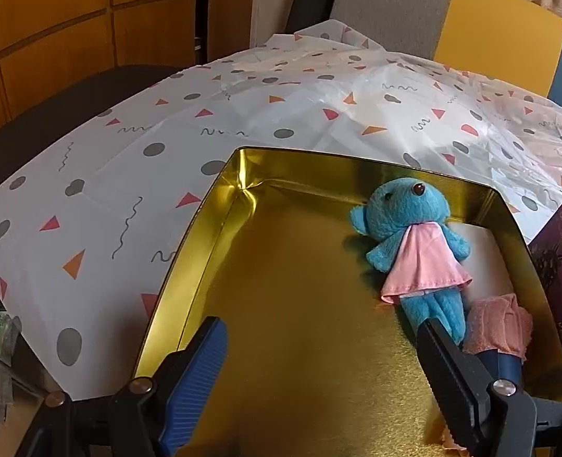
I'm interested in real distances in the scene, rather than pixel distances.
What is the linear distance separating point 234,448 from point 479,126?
61.9cm

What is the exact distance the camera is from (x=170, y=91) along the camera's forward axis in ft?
1.83

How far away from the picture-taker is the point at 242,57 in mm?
749

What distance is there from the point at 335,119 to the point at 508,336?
381mm

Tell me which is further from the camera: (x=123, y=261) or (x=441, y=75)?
(x=441, y=75)

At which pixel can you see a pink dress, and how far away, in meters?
[414,246], 0.232 meters

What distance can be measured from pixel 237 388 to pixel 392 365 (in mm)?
110

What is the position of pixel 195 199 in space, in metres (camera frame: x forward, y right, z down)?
(0.330, -0.091, -0.030)

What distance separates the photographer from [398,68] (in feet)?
1.84

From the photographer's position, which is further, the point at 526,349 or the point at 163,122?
the point at 163,122

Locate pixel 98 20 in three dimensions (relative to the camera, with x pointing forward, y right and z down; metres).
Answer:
(0.680, -0.560, -0.605)

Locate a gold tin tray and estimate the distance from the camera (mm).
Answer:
(219, 215), 286 mm

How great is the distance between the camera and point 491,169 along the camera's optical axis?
41.3 centimetres

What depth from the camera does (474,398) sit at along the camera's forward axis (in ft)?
0.20

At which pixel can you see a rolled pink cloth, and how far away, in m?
[500, 330], 0.180 m

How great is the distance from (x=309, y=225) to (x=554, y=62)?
97.1 cm

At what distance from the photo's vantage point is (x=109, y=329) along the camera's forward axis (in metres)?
0.22

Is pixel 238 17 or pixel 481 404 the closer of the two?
pixel 481 404

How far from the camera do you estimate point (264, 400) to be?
0.19 m

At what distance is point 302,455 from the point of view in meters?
0.16
